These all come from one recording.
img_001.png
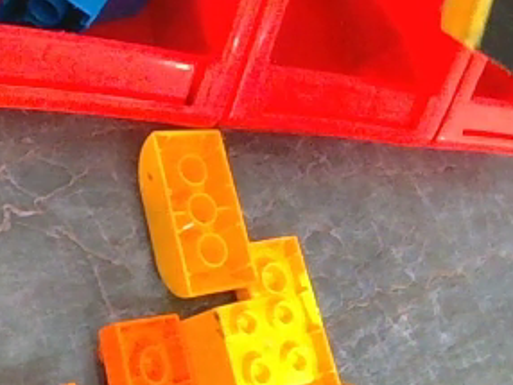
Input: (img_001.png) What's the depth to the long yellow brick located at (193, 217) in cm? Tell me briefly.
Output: Roughly 26.8 cm from the viewpoint.
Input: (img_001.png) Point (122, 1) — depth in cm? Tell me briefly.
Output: 28.1 cm from the camera.
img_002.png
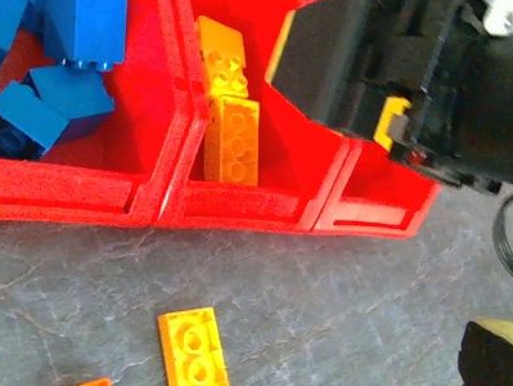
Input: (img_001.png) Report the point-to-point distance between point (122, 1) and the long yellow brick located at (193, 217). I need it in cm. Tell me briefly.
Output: About 9.4 cm.
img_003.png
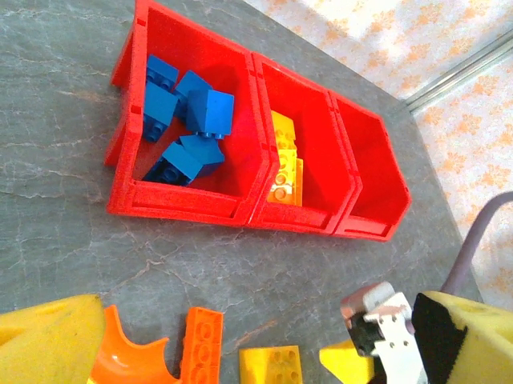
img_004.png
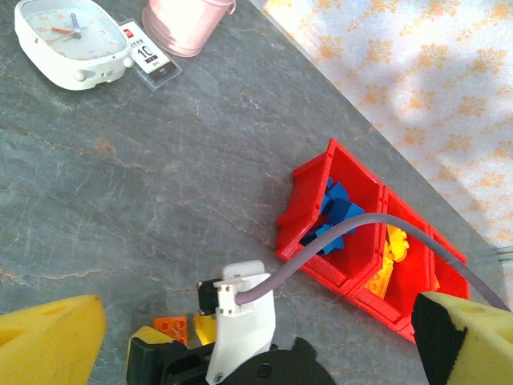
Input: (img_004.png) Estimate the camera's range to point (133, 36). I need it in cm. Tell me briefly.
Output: It's roughly 39.2 cm from the lens.
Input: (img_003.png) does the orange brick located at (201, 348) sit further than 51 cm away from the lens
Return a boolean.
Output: False
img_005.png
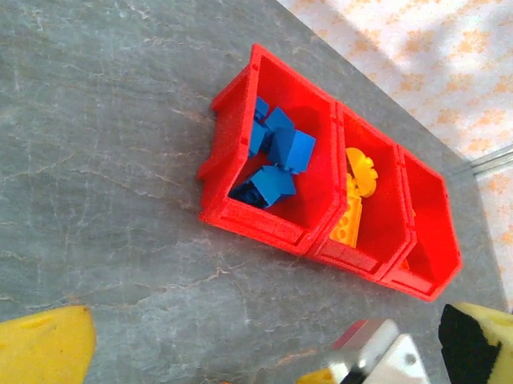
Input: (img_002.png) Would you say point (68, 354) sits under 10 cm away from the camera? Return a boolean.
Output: False
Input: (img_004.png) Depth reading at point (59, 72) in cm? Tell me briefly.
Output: 30.4 cm.
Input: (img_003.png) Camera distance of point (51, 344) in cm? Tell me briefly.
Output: Close to 7.4 cm.
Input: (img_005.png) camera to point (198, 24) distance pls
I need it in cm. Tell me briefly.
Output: Estimated at 43.1 cm.
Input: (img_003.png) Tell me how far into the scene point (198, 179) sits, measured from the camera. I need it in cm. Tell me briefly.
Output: Maybe 31.4 cm.
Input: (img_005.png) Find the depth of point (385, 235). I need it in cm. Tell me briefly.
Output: Maybe 42.2 cm.
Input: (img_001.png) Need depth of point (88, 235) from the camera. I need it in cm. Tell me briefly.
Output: It's roughly 26.5 cm from the lens.
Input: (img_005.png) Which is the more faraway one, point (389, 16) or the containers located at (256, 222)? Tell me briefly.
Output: I'd go with point (389, 16).
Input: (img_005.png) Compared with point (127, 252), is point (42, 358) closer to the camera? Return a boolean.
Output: True
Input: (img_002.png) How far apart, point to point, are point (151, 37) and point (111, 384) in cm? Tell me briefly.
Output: 17.7 cm
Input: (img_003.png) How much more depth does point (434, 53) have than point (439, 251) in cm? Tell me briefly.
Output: Depth difference is 13.7 cm.
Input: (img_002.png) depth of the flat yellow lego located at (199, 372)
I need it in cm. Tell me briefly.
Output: 27.4 cm, roughly.
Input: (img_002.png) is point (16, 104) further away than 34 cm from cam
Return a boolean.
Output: False
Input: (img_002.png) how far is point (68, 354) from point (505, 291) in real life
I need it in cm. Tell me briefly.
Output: The distance is about 47.3 cm.
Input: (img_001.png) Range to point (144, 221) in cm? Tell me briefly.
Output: It's 28.0 cm away.
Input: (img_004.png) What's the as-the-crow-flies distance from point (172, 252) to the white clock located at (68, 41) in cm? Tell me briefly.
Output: They're about 24.0 cm apart.
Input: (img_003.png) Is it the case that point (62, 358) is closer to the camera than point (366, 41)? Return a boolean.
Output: True
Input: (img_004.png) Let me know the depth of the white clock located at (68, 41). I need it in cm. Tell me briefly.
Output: Somewhere near 31.6 cm.
